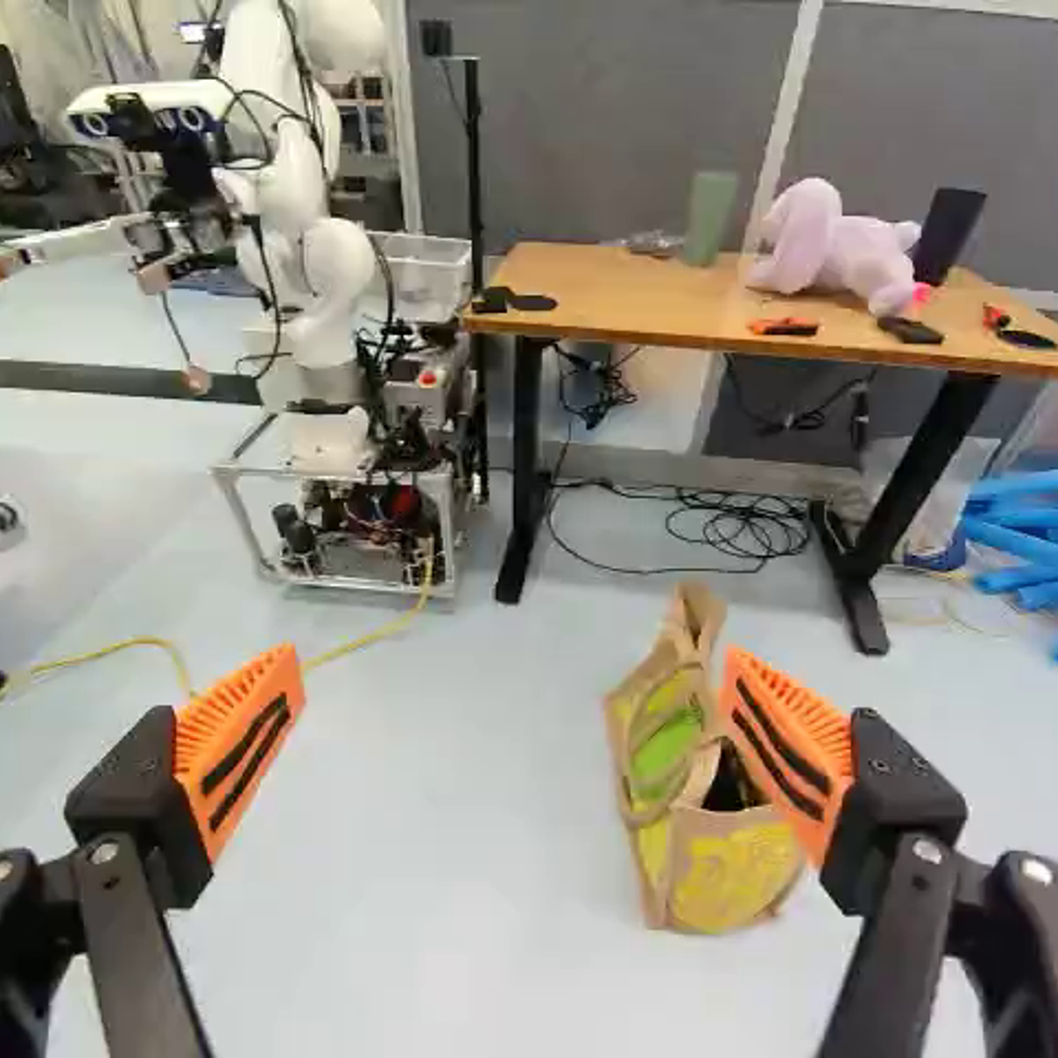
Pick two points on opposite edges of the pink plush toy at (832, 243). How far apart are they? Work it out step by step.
Actual size ≈ 25.9 cm
Endpoints: (762, 227), (912, 263)
Size in pixels = √((912 - 762)² + (263 - 227)²) = 154 px
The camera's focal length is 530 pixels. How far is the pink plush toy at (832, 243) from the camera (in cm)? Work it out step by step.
Distance from the camera = focal length × actual size / size in pixels = 530 × 25.9 / 154 = 89.1 cm
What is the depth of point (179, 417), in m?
2.07
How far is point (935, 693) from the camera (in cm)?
114.2
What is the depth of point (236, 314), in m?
2.99
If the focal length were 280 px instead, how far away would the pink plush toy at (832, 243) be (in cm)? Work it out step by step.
Distance from the camera = focal length × actual size / size in pixels = 280 × 25.9 / 154 = 47.1 cm
